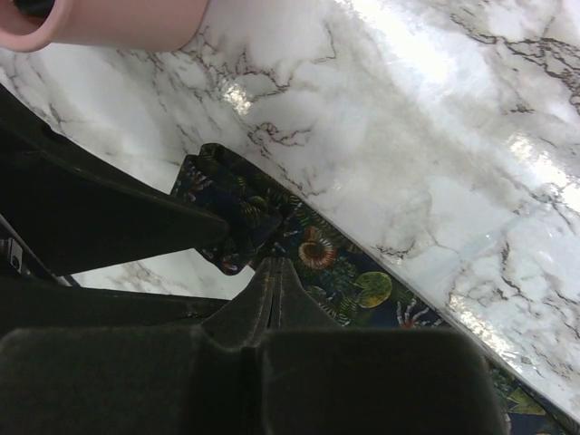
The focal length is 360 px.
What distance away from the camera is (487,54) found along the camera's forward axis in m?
0.145

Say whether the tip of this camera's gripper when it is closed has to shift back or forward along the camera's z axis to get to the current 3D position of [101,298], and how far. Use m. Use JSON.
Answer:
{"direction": "back", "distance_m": 0.053}

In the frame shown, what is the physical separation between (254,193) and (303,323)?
0.360 feet

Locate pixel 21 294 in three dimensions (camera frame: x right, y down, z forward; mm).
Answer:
(-62, 17, 80)

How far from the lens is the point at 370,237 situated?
0.185 m

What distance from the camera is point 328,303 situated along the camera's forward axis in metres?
0.191

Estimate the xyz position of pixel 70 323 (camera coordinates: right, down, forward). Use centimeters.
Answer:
(-5.4, 2.5, 8.6)

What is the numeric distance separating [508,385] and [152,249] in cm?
18.6

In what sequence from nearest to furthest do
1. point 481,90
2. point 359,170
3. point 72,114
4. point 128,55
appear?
point 481,90 → point 359,170 → point 128,55 → point 72,114

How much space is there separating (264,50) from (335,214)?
3.56 inches

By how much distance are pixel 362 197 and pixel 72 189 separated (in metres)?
0.126

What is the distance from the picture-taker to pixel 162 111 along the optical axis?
0.207 m

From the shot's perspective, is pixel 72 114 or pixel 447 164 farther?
pixel 72 114

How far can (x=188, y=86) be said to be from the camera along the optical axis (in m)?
0.197

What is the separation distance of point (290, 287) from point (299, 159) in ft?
0.303

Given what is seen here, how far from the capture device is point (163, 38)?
0.167 meters

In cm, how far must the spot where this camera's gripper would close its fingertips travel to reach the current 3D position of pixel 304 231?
4.3

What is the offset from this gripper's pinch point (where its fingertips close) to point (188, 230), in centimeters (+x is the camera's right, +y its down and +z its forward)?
(-4.0, -1.5, 0.9)

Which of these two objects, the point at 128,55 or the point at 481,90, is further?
the point at 128,55

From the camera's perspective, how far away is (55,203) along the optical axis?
0.122 meters

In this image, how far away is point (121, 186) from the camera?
5.09 inches

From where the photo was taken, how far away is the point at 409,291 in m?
0.178

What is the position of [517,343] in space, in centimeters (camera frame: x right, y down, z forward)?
(11.1, 6.1, 17.4)

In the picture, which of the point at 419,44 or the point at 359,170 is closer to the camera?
the point at 419,44

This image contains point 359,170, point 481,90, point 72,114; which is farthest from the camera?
point 72,114

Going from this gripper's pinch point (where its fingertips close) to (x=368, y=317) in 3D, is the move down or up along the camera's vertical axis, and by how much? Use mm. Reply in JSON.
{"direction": "down", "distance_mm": 32}
